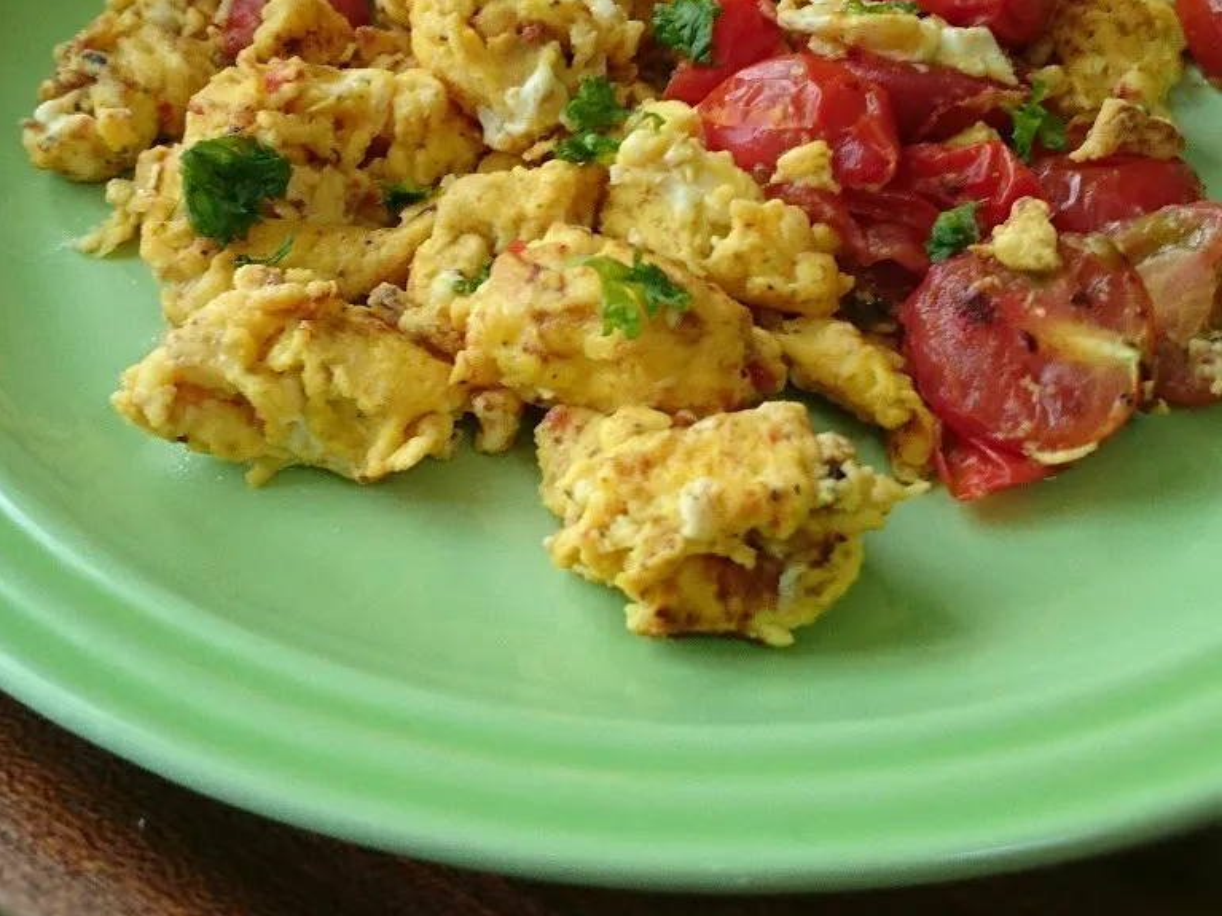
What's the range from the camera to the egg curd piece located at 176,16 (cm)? 34.9 cm
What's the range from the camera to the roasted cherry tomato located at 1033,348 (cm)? 29.3 cm
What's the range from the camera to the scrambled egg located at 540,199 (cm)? 31.2 cm
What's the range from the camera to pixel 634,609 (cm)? 27.2 cm
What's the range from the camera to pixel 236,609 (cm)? 27.4 cm
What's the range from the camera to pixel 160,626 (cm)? 26.8 cm
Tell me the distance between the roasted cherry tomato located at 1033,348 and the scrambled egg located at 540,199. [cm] 6.5 cm
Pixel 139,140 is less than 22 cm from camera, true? no
